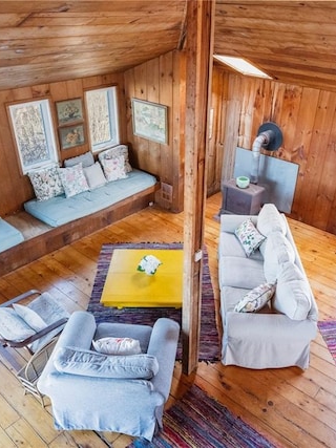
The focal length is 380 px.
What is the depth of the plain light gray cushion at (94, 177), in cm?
523.8
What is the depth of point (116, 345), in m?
2.639
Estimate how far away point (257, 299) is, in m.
3.167
